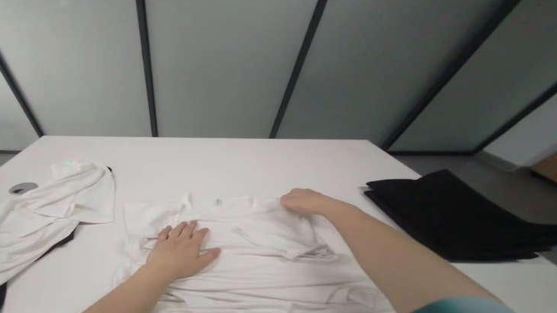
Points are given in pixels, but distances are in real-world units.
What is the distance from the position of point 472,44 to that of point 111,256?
8.303ft

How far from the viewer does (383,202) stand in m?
0.67

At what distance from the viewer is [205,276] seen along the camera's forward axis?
12.70 inches

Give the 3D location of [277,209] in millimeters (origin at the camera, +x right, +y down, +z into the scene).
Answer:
(2, 153, 545)

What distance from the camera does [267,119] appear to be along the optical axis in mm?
2132

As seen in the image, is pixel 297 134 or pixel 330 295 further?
pixel 297 134

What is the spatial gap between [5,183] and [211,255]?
1.996 feet

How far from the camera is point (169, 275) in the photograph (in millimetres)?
279

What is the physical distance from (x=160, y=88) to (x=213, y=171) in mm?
1452

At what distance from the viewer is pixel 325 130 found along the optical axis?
232.9 cm

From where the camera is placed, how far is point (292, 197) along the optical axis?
0.52m

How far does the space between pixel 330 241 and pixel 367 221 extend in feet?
0.42

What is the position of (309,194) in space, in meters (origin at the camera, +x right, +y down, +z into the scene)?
(0.059, 0.101, 0.529)

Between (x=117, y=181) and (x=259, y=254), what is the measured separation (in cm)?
42.5

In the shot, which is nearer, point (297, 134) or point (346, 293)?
point (346, 293)

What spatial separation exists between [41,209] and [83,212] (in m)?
0.09

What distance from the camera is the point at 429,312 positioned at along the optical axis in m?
0.27

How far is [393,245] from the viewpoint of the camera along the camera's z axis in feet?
1.13

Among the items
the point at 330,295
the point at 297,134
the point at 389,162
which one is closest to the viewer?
the point at 330,295

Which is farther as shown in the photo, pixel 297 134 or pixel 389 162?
pixel 297 134

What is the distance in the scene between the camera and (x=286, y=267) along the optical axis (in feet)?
1.28

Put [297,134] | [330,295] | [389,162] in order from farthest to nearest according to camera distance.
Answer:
[297,134]
[389,162]
[330,295]

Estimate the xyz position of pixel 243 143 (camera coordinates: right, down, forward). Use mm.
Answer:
(-122, -64, 908)
